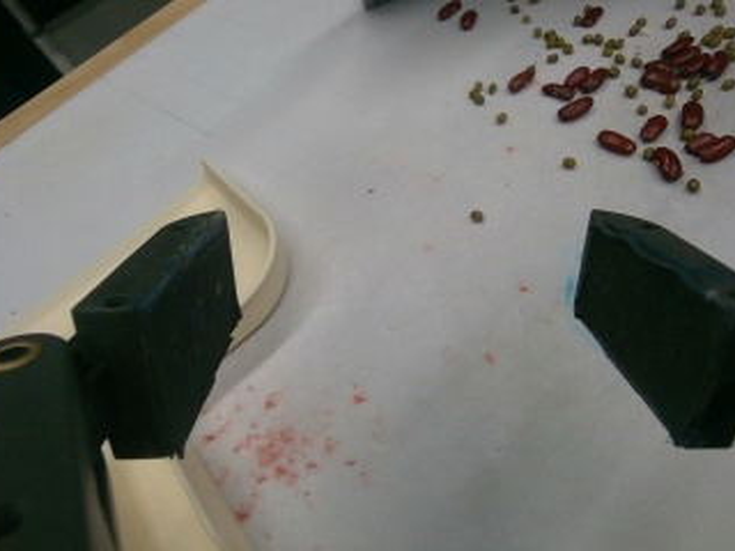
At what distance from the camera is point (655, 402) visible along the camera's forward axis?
8.5cm

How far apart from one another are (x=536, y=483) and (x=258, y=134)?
0.22 meters

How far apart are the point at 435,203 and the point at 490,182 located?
0.02m

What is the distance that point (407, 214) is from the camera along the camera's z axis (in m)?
0.21

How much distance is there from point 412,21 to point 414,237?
166 millimetres

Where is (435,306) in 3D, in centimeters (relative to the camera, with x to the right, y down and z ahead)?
(2.5, 1.1, 17.9)

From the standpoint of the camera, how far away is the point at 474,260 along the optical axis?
0.18 meters

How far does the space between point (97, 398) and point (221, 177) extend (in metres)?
0.17

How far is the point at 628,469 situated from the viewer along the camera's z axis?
0.438ft

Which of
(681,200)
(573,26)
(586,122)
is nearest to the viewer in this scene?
(681,200)

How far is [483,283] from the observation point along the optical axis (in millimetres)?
179

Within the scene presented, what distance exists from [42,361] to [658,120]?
21.8 centimetres

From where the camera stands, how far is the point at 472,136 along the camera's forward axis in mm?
224

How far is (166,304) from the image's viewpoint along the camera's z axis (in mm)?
77

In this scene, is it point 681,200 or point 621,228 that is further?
point 681,200

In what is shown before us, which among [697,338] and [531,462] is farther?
[531,462]

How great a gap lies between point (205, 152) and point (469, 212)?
0.16 meters

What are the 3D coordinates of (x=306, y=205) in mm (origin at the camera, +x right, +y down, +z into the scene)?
(-28, -32, 229)

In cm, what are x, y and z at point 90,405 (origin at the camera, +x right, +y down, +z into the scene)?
(-3.8, 1.8, 6.9)

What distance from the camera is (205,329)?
92mm

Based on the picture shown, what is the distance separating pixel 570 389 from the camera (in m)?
0.15

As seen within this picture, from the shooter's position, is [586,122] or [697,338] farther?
[586,122]

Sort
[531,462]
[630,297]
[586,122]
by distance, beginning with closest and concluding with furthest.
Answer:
[630,297] → [531,462] → [586,122]
